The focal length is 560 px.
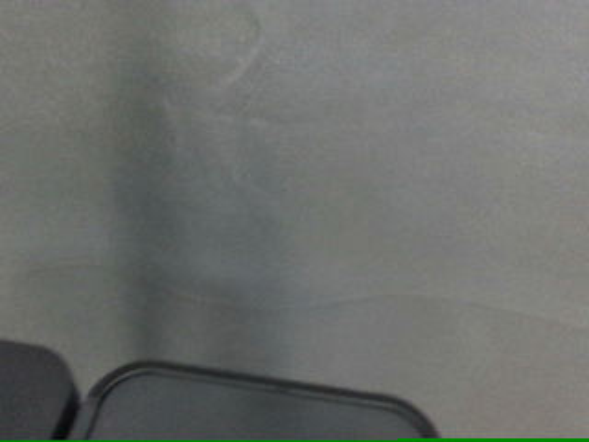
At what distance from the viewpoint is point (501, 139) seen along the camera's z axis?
12.36 inches

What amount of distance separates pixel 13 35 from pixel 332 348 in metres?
0.27

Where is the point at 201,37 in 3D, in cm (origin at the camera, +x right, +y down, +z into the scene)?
(-4.9, -8.8, 27.4)

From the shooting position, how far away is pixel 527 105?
30.3cm

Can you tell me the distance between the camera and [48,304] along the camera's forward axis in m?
0.39

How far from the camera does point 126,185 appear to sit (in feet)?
1.08

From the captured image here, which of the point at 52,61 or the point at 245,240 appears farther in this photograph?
the point at 245,240

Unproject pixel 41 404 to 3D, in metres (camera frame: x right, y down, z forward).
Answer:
(-0.085, 0.060, 0.184)

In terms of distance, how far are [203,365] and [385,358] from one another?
12.9cm

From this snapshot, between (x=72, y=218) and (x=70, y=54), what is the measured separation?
105 millimetres

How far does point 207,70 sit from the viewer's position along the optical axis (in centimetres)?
28.1

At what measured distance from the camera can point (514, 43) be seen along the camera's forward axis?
0.930ft

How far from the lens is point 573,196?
0.33m

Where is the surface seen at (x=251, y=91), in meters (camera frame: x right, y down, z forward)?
(-0.026, -0.065, 0.285)

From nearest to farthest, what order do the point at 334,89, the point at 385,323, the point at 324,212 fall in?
the point at 334,89, the point at 324,212, the point at 385,323

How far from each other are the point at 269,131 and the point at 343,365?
0.624 ft

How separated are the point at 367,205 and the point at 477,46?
0.10 meters

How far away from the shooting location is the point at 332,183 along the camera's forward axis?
0.32m

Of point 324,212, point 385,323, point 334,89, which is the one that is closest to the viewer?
point 334,89

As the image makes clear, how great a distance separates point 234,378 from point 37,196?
0.681 feet

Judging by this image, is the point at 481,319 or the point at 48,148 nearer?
the point at 48,148

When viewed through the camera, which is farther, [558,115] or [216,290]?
[216,290]

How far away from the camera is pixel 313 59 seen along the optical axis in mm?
278
